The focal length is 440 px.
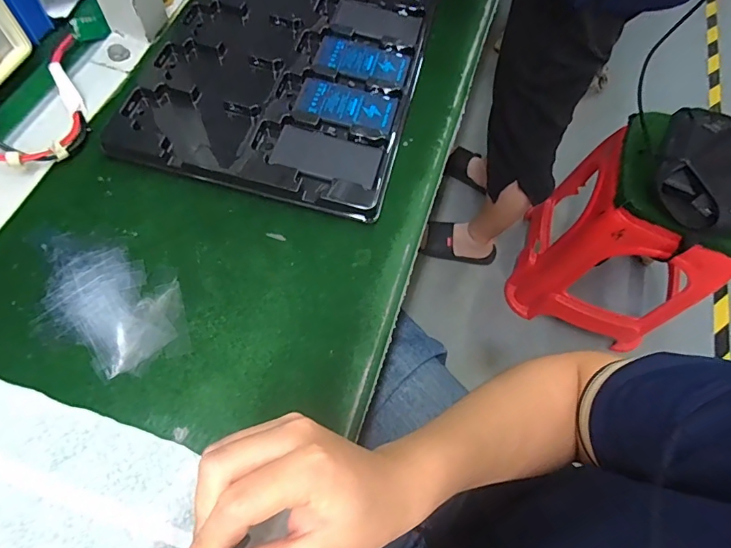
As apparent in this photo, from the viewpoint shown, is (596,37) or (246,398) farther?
(596,37)

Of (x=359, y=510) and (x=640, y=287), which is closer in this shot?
(x=359, y=510)

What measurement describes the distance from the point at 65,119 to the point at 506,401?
0.41 meters

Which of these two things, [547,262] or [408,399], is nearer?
[408,399]

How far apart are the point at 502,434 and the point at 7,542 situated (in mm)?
301

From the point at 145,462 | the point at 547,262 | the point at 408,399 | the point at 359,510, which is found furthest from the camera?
the point at 547,262

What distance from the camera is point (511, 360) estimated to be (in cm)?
111.9

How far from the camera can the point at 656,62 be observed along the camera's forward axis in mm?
1654

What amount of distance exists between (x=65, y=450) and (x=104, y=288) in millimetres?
109

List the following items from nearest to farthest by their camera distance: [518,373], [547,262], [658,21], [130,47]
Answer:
[518,373], [130,47], [547,262], [658,21]

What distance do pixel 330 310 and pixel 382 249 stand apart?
0.07m

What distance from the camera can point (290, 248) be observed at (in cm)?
34.9

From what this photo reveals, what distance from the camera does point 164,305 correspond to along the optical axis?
1.049 feet

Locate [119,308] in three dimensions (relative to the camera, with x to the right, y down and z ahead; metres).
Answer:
(-0.175, 0.025, 0.316)

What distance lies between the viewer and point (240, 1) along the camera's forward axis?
438mm

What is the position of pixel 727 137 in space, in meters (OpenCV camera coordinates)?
(0.622, -0.234, 0.761)

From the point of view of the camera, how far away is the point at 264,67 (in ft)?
1.32

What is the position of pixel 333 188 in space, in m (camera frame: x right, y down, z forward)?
(-0.025, -0.068, 0.354)

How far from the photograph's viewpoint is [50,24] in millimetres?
410

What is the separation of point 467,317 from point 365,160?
2.769 feet

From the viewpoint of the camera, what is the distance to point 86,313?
312mm

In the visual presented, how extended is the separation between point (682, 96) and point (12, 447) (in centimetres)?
204.4

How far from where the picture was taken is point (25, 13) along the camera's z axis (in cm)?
39.2
